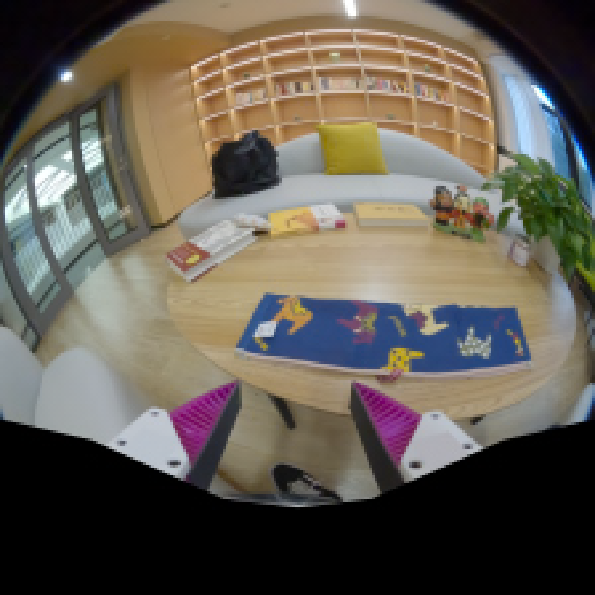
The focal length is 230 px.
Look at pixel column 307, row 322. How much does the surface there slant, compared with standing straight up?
About 90°
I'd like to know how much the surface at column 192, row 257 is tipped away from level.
About 3°
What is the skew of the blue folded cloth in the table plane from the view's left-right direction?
About 12°
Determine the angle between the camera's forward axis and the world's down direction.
About 49°
